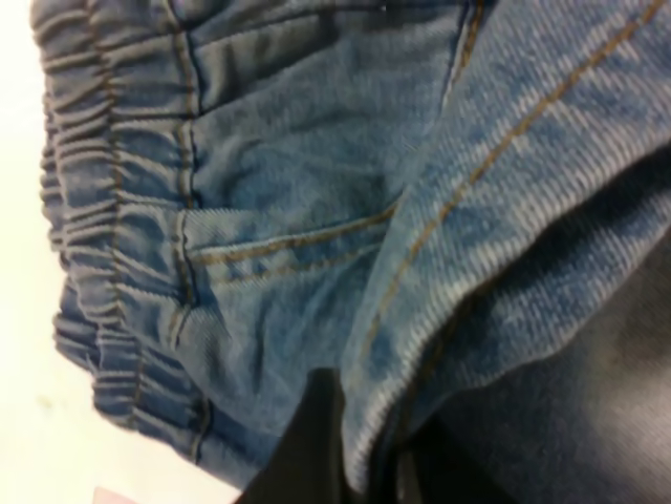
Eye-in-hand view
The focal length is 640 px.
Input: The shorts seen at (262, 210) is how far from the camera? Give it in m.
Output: 0.186 m
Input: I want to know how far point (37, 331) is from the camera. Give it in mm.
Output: 256 mm
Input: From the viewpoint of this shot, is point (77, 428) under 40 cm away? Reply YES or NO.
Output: YES
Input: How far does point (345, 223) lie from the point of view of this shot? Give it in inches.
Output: 7.2 in
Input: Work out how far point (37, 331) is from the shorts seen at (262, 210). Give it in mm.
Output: 128 mm
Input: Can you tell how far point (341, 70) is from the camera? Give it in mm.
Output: 190 mm
